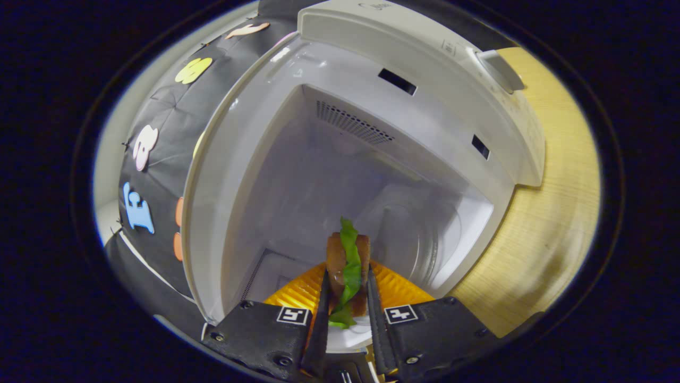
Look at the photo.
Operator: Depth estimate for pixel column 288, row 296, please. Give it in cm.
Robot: Approximately 8.1 cm.
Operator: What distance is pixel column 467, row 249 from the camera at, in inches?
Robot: Approximately 4.9 in.
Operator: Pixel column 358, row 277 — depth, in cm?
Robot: Approximately 10.7 cm.
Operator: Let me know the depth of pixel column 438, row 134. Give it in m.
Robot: Approximately 0.082 m.
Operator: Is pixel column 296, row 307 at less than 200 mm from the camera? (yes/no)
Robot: Yes.
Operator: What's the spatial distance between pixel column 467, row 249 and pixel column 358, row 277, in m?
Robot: Approximately 0.112 m.
